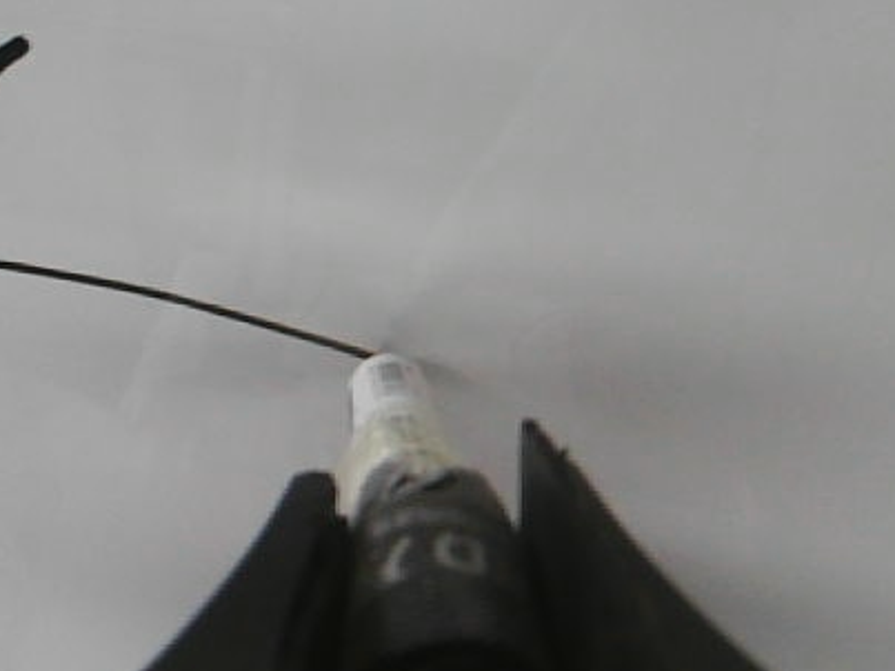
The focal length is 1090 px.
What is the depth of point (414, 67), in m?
0.26
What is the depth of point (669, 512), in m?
0.27
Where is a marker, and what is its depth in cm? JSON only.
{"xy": [423, 578], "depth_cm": 10.1}
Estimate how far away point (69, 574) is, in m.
0.31
